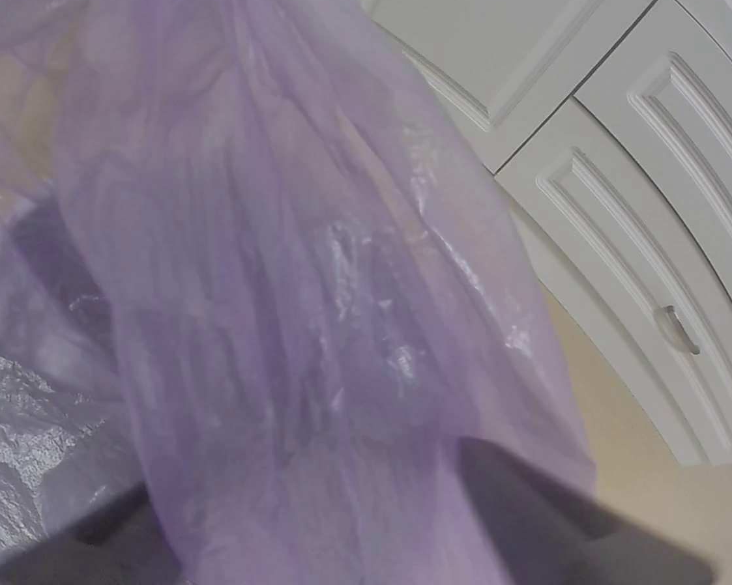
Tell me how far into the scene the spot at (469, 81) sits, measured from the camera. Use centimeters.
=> The depth of the spot at (469, 81) is 44.4 cm.
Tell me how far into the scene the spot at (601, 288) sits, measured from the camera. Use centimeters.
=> The depth of the spot at (601, 288) is 50.3 cm.
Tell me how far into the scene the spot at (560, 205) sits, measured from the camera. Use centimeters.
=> The depth of the spot at (560, 205) is 47.7 cm.
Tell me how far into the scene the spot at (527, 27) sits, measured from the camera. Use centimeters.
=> The depth of the spot at (527, 27) is 34.5 cm.
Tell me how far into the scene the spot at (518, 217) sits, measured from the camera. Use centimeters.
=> The depth of the spot at (518, 217) is 53.8 cm.
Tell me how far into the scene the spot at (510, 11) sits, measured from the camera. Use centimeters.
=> The depth of the spot at (510, 11) is 34.3 cm.
